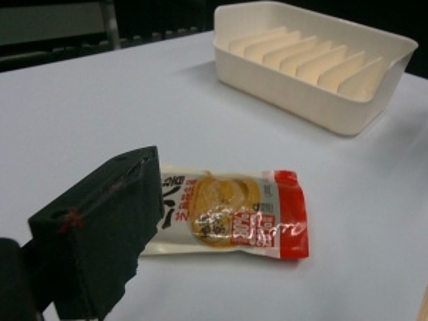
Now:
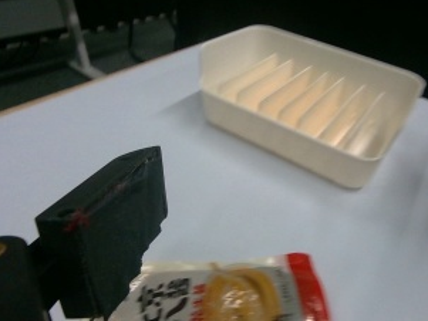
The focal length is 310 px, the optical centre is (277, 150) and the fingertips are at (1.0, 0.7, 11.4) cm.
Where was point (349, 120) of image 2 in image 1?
[346, 71]
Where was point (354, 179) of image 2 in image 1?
[347, 124]
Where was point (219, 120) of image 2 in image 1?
[228, 77]
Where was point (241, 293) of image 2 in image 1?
[227, 186]
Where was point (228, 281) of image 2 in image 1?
[217, 180]
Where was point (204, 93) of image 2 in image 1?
[215, 51]
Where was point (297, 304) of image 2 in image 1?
[277, 202]
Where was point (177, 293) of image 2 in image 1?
[172, 183]
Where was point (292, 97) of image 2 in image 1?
[295, 52]
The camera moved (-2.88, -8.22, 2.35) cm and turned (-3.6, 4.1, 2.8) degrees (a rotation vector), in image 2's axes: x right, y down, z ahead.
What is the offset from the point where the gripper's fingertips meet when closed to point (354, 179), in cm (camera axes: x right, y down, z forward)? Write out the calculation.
Same point in image 1: (347, 124)
Lens distortion: small
Corrected for the turn = (347, 124) rotated by (3.6, -4.1, -2.8) degrees = (323, 102)
Parallax in y = 102 − 179 = -77 px
Pixels from centre = 102 − 150 = -48 px
Depth = (focal length × move down − pixels from centre × move ahead) ÷ parallax = (310 × (-8.22) − (-48) × 2.35) ÷ (-77) = (-2548.2 − (-112.8)) ÷ (-77) = -2435.4 ÷ (-77) = 31.6 cm
Right of the camera = (x − centre x) × depth ÷ focal length = (354 − 277) × 31.6 ÷ 310 = 7.8 cm
Down from the camera = (y − centre y) × depth ÷ focal length = (179 − 150) × 31.6 ÷ 310 = 3.0 cm
Offset = (right, down, depth) − fingertips = (7.8, 3.0, 31.6) − (1.0, 0.7, 11.4) = (6.8, 2.3, 20.2) cm
Between the fingers? no
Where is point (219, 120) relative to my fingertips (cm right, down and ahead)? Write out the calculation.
Same point in image 1: (228, 77)
Lens distortion: small
Corrected for the turn = (228, 77) rotated by (3.6, -4.1, -2.8) degrees = (200, 58)
Parallax in y = 58 − 120 = -62 px
Pixels from centre = 58 − 150 = -92 px
Depth = (focal length × move down − pixels from centre × move ahead) ÷ parallax = (310 × (-8.22) − (-92) × 2.35) ÷ (-62) = (-2548.2 − (-216.2)) ÷ (-62) = -2332 ÷ (-62) = 37.6 cm
Right of the camera ≈ -7.0 cm
Down from the camera ≈ -3.8 cm
Offset = (right, down, depth) − fingertips = (-7.0, -3.8, 37.6) − (1.0, 0.7, 11.4) = (-8.0, -4.5, 26.2) cm
Between the fingers? no
